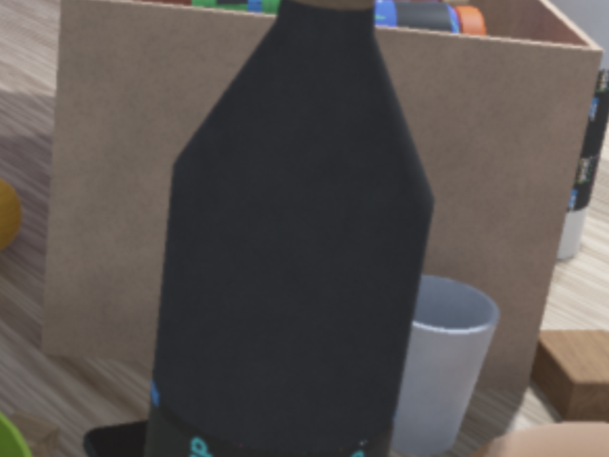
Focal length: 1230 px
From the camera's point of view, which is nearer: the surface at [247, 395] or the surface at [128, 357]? surface at [247, 395]
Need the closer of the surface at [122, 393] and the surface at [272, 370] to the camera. surface at [272, 370]
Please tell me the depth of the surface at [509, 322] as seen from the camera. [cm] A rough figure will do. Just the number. 76
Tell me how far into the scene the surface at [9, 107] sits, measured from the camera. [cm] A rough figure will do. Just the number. 114
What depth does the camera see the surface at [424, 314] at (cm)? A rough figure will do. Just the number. 72
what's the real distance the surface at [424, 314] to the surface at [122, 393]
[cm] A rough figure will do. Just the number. 18
